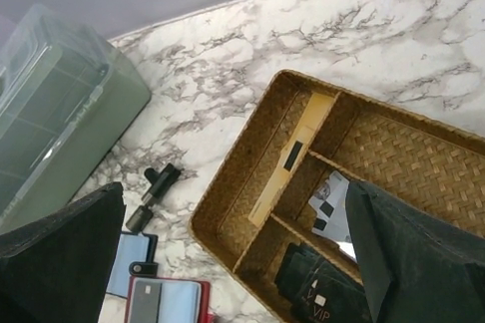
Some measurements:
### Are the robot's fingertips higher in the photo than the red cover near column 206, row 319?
Yes.

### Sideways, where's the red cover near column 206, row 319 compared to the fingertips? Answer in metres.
Maybe 0.056 metres to the left.

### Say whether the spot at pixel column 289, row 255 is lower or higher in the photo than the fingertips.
In the photo, the spot at pixel column 289, row 255 appears lower than the fingertips.

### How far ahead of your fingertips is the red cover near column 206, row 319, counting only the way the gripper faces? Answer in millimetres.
Looks like 70 millimetres.

